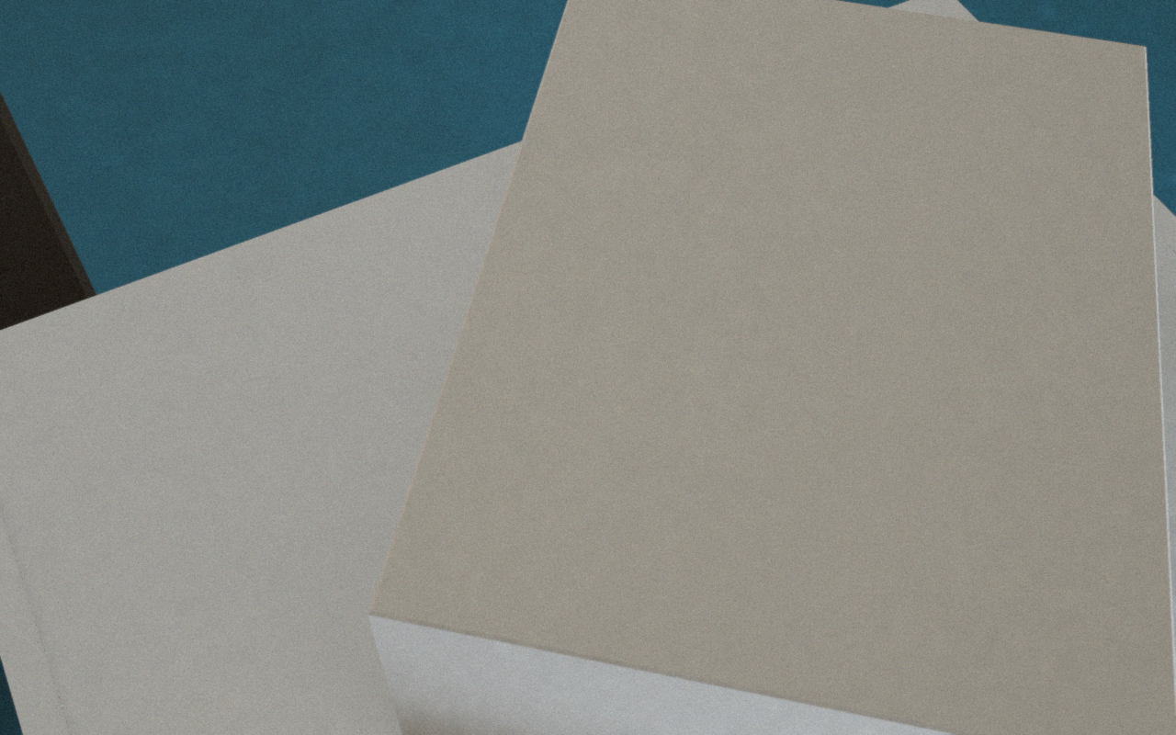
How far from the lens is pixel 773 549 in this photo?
0.956 feet

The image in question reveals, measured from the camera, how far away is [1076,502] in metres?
0.300

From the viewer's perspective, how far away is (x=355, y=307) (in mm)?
427

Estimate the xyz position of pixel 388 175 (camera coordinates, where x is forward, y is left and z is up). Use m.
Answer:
(2.342, 0.355, 0.340)

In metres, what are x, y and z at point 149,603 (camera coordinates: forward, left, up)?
(0.368, 0.122, -0.066)

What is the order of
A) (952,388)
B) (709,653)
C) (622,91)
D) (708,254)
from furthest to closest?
(622,91) → (708,254) → (952,388) → (709,653)

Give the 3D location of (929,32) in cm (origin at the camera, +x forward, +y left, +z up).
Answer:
(38.8, -10.0, 9.8)

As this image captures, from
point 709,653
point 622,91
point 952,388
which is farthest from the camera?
point 622,91

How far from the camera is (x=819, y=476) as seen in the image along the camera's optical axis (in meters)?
0.302

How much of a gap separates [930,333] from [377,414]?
0.170 metres

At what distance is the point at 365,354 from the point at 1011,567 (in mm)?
212

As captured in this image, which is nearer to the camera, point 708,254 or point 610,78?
point 708,254

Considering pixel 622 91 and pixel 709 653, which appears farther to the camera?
pixel 622 91

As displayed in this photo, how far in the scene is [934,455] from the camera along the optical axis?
306mm

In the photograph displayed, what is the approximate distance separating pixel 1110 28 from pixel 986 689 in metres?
2.613

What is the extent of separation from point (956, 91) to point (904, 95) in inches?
0.60

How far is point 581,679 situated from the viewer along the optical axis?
287mm

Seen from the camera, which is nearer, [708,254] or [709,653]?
[709,653]

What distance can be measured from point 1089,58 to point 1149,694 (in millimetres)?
193

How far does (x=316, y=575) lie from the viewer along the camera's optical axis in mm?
373

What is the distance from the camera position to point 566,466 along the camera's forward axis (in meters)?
0.303

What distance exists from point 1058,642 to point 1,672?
181.5 cm

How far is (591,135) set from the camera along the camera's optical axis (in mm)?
362
